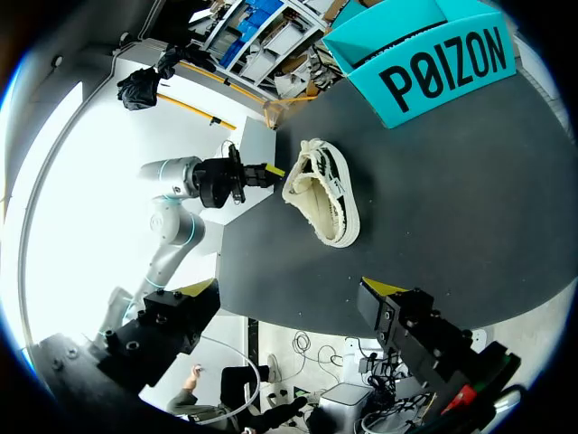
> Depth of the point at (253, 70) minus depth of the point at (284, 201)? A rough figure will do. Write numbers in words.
One thousand one hundred fifty-six millimetres.
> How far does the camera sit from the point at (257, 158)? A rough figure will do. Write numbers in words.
Five hundred ninety-one millimetres.
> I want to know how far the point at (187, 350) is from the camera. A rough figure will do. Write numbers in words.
Sixty-three millimetres.
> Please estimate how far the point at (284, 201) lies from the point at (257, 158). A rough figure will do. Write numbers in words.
One hundred seventy-six millimetres.
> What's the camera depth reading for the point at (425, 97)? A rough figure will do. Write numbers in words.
Two hundred twenty-six millimetres.
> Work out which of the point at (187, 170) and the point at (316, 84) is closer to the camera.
The point at (187, 170).
